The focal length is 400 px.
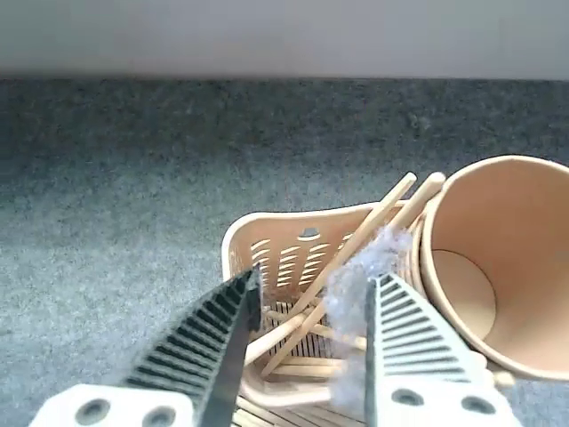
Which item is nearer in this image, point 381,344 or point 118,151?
point 381,344

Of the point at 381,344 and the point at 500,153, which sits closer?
the point at 381,344

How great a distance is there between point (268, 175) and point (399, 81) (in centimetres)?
15.9

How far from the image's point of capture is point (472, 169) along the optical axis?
13.6 centimetres

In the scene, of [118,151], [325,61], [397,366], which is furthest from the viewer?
[325,61]

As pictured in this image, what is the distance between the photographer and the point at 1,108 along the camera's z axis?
36.8 centimetres

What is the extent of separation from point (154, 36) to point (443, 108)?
0.27 metres

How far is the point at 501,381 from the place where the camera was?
4.61 inches

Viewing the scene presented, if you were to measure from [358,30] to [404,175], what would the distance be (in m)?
0.13

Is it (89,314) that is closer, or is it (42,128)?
(89,314)

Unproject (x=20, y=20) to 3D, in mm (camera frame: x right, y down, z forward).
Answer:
(-222, -162, 335)

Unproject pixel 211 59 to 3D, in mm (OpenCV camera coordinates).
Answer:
(-69, -146, 380)

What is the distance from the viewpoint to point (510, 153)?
359mm

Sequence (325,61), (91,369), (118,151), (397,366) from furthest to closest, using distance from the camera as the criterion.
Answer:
1. (325,61)
2. (118,151)
3. (91,369)
4. (397,366)

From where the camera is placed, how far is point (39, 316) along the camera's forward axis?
0.30 meters

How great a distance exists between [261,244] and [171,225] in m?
0.16

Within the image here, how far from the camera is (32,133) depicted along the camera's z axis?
359mm

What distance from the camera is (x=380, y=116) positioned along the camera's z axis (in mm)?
371

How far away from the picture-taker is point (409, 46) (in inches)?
14.57

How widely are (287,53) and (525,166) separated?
281mm

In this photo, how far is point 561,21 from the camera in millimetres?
341

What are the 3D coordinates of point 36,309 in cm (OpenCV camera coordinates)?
(-18.8, 7.2, 30.5)

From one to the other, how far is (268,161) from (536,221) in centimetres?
23.0
